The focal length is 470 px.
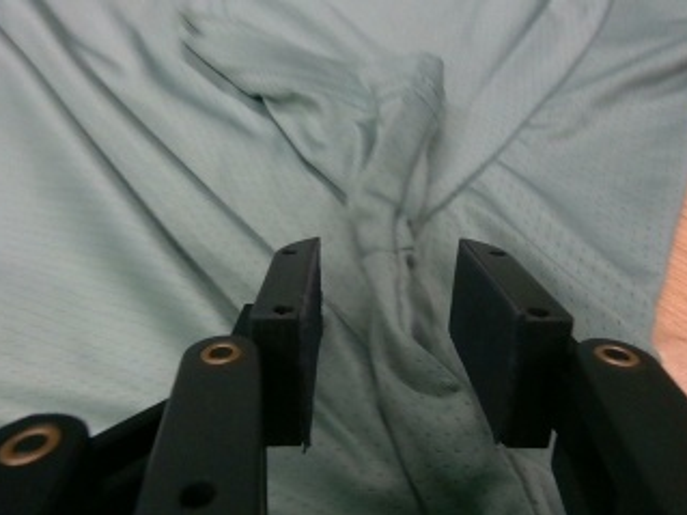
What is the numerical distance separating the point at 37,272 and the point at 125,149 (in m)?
0.05

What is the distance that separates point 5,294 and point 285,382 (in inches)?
3.90

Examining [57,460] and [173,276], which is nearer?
[57,460]

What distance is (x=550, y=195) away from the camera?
0.14m

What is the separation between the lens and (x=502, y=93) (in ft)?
0.53

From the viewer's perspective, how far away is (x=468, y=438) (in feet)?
0.28

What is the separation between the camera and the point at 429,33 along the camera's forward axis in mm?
178

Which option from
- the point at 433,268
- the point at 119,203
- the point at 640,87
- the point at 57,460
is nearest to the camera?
the point at 57,460

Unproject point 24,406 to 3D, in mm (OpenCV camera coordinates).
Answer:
(-77, 36, 112)

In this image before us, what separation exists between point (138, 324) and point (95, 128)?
72 millimetres

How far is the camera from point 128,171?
14.4cm

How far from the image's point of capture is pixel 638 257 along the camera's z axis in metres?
0.13

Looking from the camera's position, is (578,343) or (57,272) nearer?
(578,343)

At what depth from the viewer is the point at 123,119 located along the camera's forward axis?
154 millimetres

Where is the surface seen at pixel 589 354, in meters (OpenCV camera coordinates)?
(0.035, 0.014, 0.067)

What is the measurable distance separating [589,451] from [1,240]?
15.4cm

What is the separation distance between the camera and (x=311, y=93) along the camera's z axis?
15.7cm

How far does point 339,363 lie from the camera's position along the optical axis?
0.10 m

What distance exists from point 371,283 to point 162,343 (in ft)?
0.19

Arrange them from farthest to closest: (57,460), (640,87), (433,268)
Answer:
(640,87) → (433,268) → (57,460)

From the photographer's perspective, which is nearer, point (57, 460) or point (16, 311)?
point (57, 460)

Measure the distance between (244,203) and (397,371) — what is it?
69 millimetres

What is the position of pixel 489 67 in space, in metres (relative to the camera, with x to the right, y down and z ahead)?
(0.053, -0.068, 0.168)
